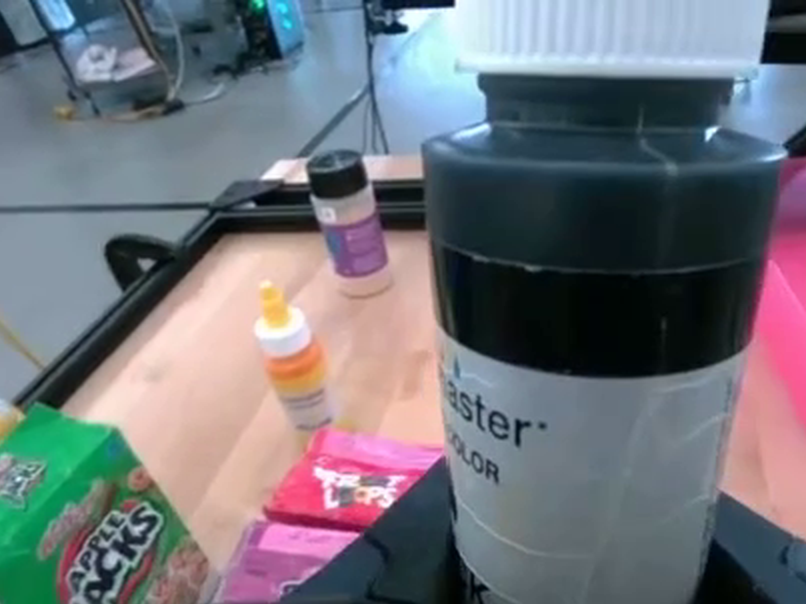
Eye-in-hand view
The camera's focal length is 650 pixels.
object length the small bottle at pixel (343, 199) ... 0.113 m
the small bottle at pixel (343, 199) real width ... 0.045 m
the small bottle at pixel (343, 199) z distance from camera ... 0.488 m
